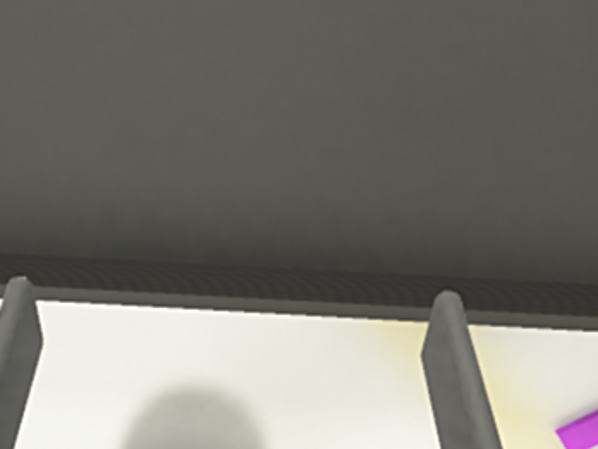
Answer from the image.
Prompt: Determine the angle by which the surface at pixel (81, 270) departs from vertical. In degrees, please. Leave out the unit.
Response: 0

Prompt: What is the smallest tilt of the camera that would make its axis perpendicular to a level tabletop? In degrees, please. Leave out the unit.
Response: 18

